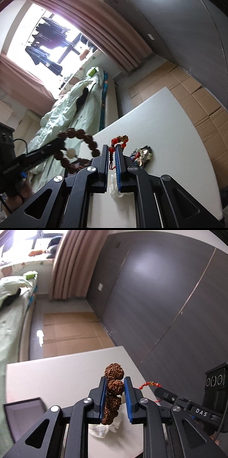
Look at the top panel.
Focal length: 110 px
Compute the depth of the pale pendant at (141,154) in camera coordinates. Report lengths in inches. The pale pendant at (141,154) sits about 9.0 inches away.
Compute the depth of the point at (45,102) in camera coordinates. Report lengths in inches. The point at (45,102) sits about 74.7 inches away.
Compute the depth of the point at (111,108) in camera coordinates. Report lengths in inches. The point at (111,108) sits about 39.7 inches away.
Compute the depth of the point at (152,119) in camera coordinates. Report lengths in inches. The point at (152,119) sits about 10.7 inches away.
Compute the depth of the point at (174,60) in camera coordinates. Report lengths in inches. The point at (174,60) sits about 36.0 inches away.
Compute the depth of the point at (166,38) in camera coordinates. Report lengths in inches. The point at (166,38) sits about 25.9 inches away.
